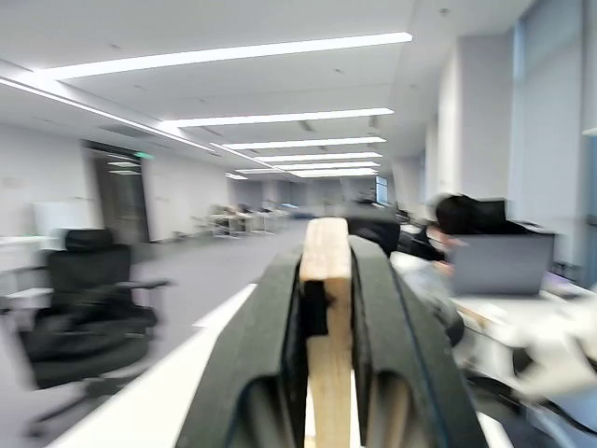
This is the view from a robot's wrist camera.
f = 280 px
[request] Say how far the spot at pixel (387, 287) is from the spot at pixel (309, 343). In centimeters, please. Leave out the unit.
[reply] 2.6
[request] distance camera the spot at pixel (401, 306)
In centimeters, please. Leave out the unit.
[reply] 6.2
[request] Depth to the spot at pixel (409, 311), please. In centimeters, please. Leave out the unit.
[reply] 6.1
[request] Could you estimate how far the spot at pixel (387, 287) is from the camera, in centimeters? Leave out the unit.
[reply] 6.7
[request] How far into the scene is the spot at pixel (309, 343), counting from the camera, in centimeters? Leave out the unit.
[reply] 7.6
